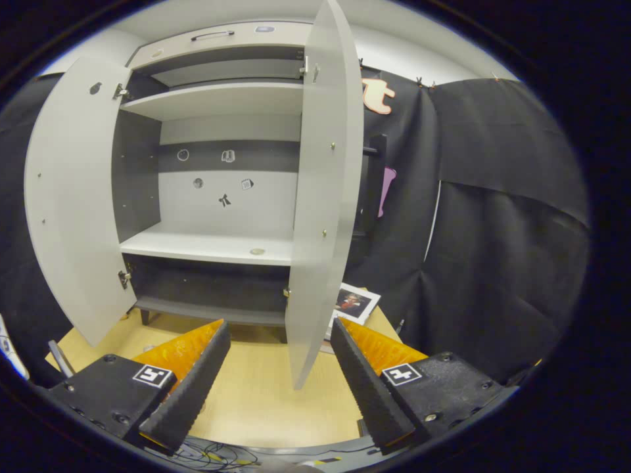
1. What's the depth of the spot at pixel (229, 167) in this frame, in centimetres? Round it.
57 cm
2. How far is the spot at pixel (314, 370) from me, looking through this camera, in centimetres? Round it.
46 cm
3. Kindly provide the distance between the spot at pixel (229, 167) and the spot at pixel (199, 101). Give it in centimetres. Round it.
26 cm
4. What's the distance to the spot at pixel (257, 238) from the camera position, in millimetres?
566 mm
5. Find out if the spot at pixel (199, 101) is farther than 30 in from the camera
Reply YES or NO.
NO
